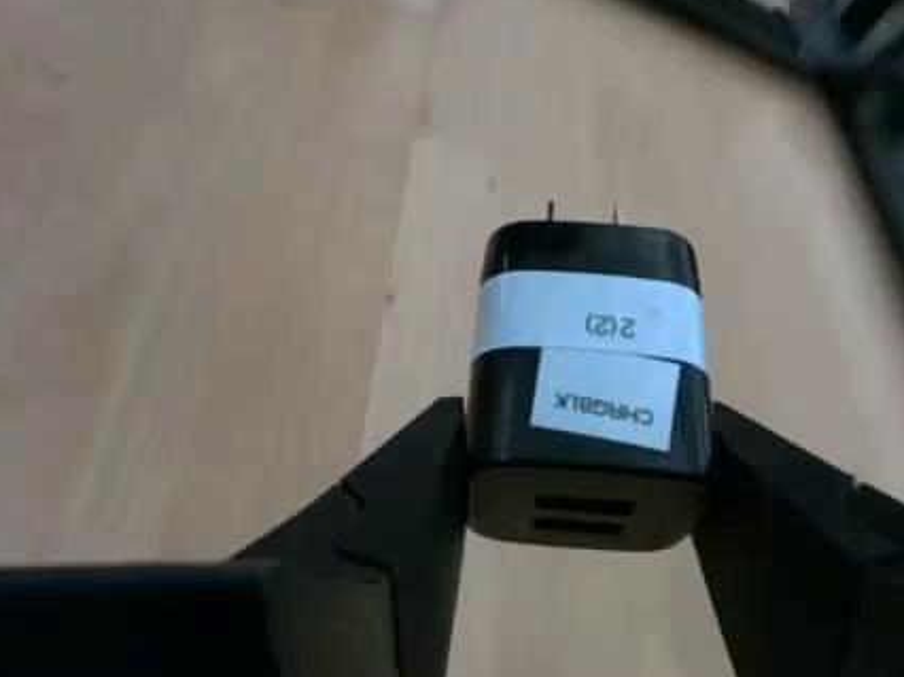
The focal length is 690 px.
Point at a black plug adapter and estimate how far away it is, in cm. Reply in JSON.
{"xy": [588, 389], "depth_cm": 8.2}
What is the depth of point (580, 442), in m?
0.080
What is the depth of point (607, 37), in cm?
38.7
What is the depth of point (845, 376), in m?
0.305
